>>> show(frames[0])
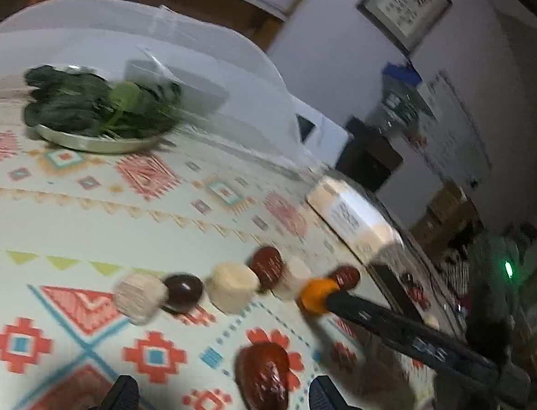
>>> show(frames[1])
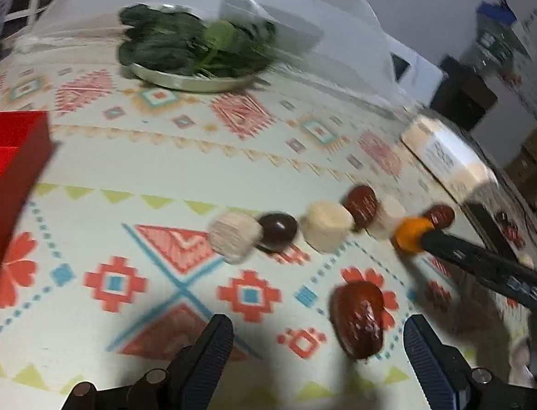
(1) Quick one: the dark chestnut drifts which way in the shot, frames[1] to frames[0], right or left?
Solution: left
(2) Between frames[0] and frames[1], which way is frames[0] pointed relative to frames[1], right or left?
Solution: right
